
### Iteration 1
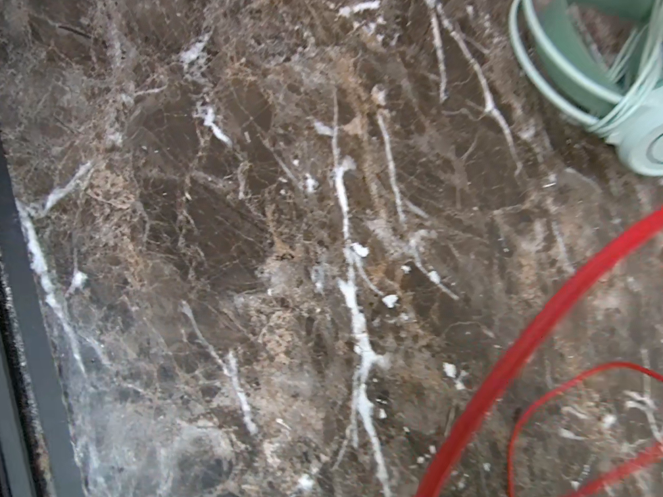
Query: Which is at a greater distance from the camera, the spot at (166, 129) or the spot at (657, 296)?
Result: The spot at (657, 296)
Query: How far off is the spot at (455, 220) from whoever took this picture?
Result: 334 mm
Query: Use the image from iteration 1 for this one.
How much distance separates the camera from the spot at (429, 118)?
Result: 355 mm
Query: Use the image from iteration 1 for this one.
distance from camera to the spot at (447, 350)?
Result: 303 mm

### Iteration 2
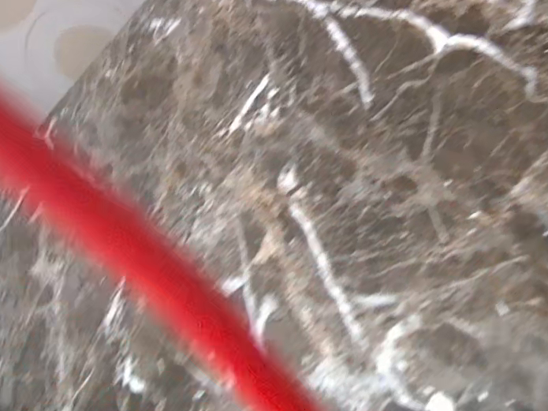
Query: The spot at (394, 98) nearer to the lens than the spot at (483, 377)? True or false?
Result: False
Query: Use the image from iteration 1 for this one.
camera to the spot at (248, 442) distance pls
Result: 260 mm
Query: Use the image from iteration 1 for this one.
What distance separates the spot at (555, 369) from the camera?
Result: 318 mm
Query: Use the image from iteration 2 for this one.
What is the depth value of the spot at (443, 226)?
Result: 206 mm
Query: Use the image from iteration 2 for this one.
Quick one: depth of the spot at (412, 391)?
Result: 188 mm
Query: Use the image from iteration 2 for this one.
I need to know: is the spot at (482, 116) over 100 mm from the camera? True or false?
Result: True
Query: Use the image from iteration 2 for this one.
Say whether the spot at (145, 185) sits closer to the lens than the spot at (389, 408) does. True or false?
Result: False
